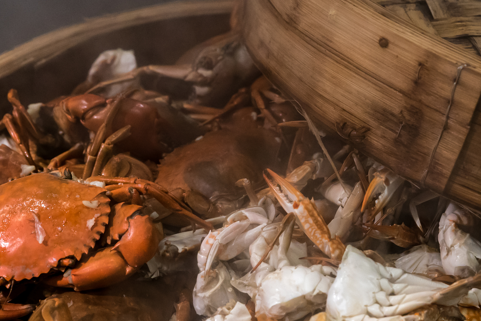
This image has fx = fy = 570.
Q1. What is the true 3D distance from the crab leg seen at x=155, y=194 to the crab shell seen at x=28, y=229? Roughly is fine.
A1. approx. 4 inches

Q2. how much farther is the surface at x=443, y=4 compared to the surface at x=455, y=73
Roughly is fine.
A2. approx. 3 inches

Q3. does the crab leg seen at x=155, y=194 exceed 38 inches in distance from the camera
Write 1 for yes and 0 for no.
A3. 0

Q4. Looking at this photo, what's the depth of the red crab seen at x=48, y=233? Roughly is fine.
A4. approx. 16 inches

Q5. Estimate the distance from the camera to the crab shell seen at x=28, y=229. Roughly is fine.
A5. approx. 16 inches

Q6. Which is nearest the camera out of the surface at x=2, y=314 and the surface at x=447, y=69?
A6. the surface at x=447, y=69

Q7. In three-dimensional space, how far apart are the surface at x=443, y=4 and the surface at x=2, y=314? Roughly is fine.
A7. approx. 15 inches

